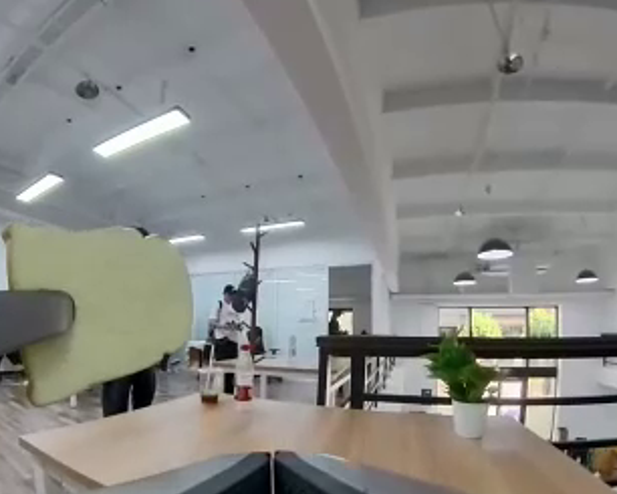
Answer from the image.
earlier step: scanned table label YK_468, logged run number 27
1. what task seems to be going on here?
not clear, maybe handling things at a table
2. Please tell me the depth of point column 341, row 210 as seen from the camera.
Around 6.71 metres.
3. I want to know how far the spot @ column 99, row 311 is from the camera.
Around 0.17 metres.
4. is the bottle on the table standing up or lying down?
standing upright
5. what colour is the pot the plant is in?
the plant pot is white.
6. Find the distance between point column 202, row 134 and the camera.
Around 4.15 metres.
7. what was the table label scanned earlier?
the table label was YK_468.
